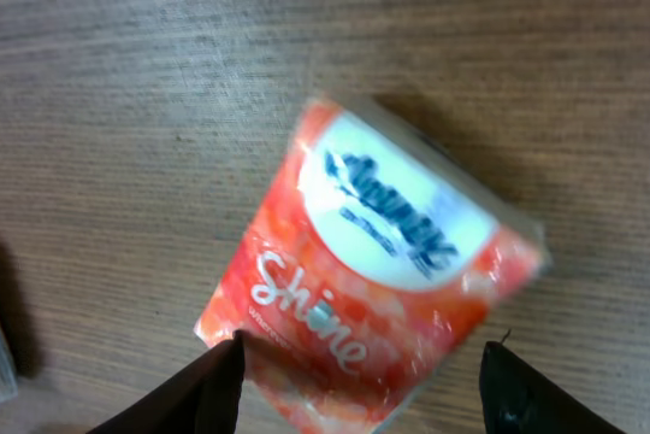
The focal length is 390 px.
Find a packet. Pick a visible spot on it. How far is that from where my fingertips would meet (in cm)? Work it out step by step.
Where the fingertips would meet: pixel (360, 359), depth ≈ 9.5 cm
Packet: pixel (384, 251), depth ≈ 7.9 cm
Ahead = object depth − fingertip depth = 7.9 − 9.5 = -1.6 cm
Right of the fingertips ≈ 0.5 cm
Down from the fingertips ≈ -2.8 cm
Straight-line distance = √(ahead² + right² + down²) = √((-1.6)² + 0.5² + (-2.8)²) = 3.3 cm
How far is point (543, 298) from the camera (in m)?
0.099
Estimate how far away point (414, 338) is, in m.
0.084
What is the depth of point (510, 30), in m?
0.085
